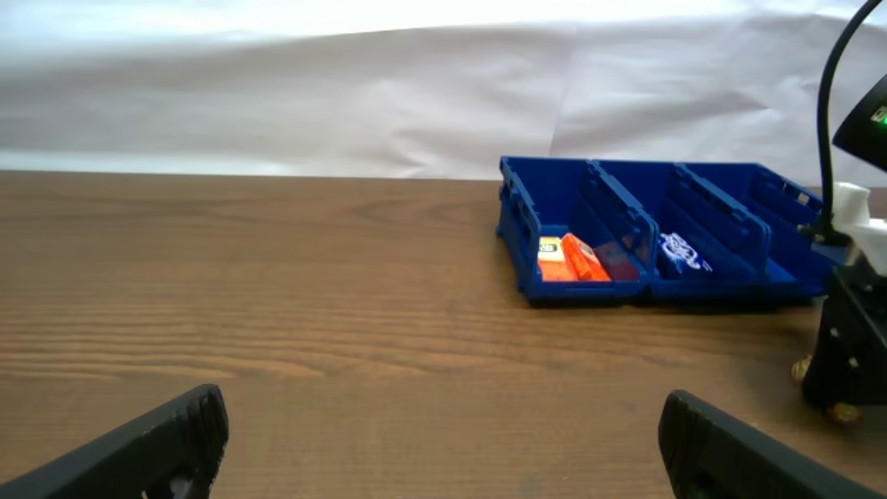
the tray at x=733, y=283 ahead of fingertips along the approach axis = 28.0 cm
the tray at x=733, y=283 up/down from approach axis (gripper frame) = 12.5 cm down
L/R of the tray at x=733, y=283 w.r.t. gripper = Right
